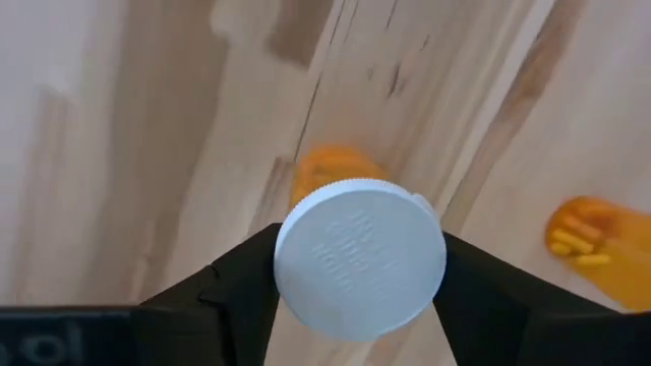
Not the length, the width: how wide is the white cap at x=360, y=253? roughly 4.5 cm
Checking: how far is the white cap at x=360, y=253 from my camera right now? roughly 8.5 cm
